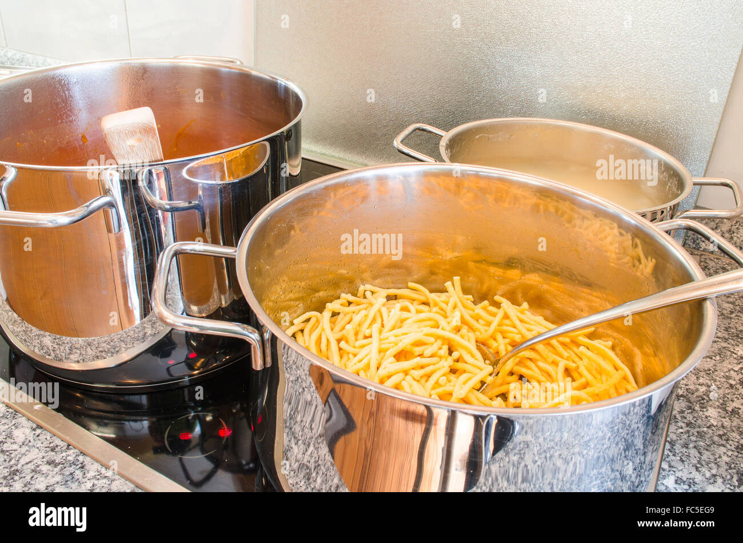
The straight-line distance between the pot handle @ x=193, y=320 and the pot filled with pasta @ x=433, y=324 is 0.207 m.
The wooden spatula is at a depth of 0.658 m.
The pot filled with pasta lies at roughly 0.632 m from the camera.
The estimated distance from the spot at pixel x=325, y=235 to the wooden spatula @ x=133, y=136 is 0.169 m.
Of the spot at pixel x=571, y=218 and the pot handle @ x=193, y=320, nearest the camera position is the pot handle @ x=193, y=320.
Measured in 3D, the distance from the spot at pixel x=145, y=417 to the spot at pixel x=571, y=218 is 0.328 m.
Relative to the camera, the spot at pixel x=387, y=250 sits at a depth of 0.666 m.
In this image, the depth of the spot at pixel x=145, y=417 is roughly 0.602 m.
